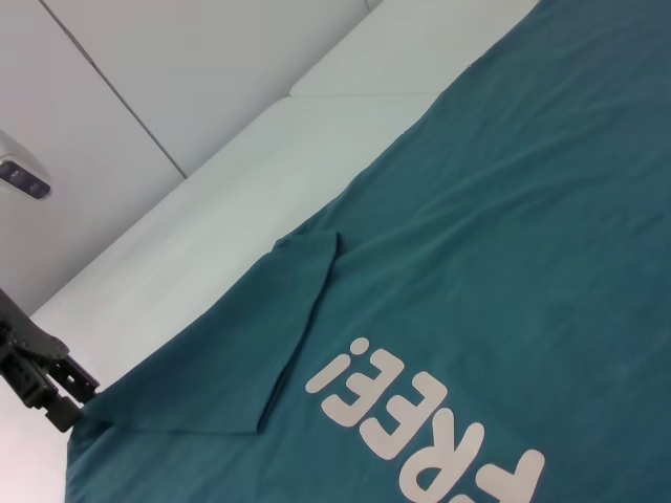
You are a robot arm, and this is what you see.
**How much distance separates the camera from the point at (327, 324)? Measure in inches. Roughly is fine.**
Close to 18 inches.

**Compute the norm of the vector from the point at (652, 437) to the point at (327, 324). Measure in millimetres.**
I'd say 233 millimetres.

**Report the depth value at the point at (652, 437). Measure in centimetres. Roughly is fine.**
Estimated at 28 centimetres.

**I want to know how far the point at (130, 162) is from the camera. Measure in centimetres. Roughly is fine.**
The depth is 86 centimetres.

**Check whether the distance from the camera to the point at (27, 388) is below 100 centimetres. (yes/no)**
yes

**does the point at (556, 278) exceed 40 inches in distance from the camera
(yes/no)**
no

